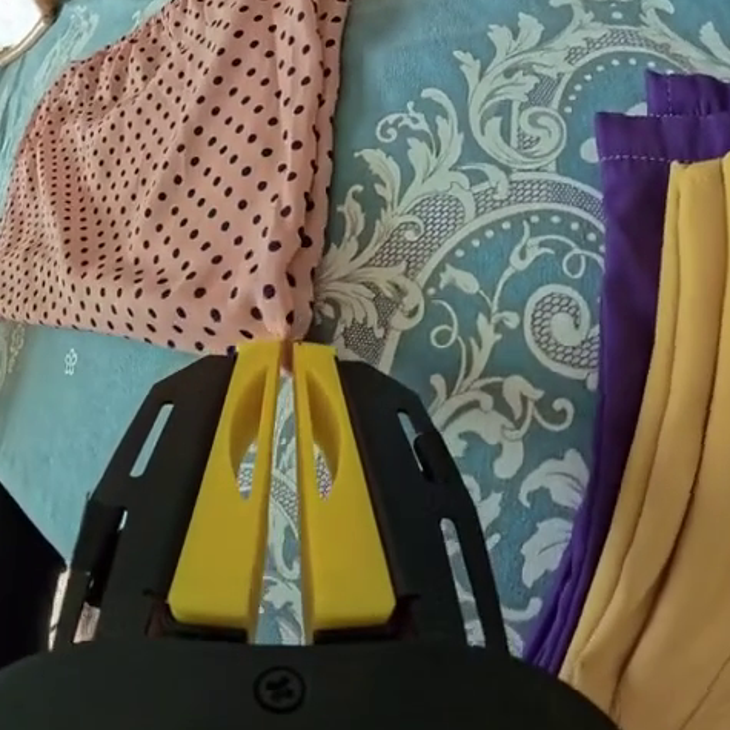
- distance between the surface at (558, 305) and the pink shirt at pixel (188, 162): 24.4 cm.
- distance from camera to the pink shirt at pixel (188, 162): 25.8 cm.
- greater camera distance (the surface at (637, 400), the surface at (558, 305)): The surface at (558, 305).
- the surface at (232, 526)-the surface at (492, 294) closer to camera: The surface at (232, 526).
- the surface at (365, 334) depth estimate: 19.6 cm.
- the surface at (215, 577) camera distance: 6.1 cm.
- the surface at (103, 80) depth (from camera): 36.0 cm.
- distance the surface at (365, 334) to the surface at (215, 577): 14.5 cm.
